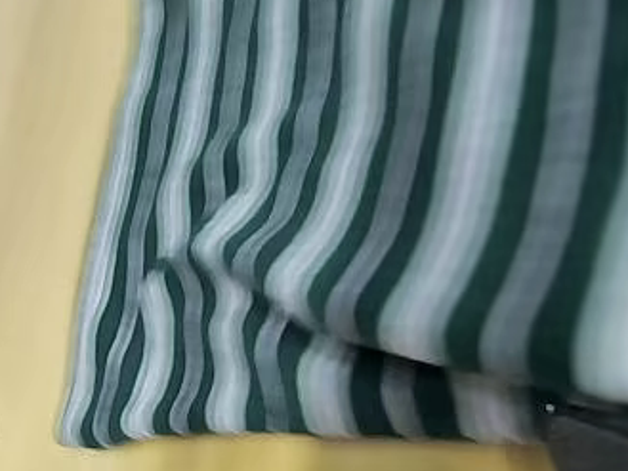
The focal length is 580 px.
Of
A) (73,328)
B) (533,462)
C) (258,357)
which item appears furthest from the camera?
(73,328)

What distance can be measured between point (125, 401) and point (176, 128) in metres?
0.102

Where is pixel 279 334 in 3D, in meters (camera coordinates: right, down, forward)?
(-0.009, 0.027, 0.159)

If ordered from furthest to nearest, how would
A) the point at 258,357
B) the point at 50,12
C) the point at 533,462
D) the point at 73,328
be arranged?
the point at 50,12 > the point at 73,328 > the point at 258,357 > the point at 533,462

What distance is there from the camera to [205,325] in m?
0.177

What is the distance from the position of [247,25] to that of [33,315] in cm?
14.4

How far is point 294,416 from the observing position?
0.147 meters

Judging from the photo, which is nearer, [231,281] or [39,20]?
[231,281]

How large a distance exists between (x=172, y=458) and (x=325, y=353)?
63mm

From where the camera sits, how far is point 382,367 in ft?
0.455

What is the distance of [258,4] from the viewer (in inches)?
8.53

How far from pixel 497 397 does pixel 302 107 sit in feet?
0.342

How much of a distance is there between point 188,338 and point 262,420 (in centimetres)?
4.2

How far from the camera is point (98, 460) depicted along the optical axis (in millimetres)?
185

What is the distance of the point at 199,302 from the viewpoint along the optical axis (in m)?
0.182

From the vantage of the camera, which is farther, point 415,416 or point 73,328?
point 73,328

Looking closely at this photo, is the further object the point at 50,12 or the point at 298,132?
the point at 50,12

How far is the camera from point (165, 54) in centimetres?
24.3

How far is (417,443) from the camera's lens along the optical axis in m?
0.130

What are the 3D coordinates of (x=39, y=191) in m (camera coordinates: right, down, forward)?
(-0.130, -0.021, 0.270)

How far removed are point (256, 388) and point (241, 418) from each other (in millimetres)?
10

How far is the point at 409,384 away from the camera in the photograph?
13.4cm

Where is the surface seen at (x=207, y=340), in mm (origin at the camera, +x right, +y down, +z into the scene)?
(-33, 32, 175)
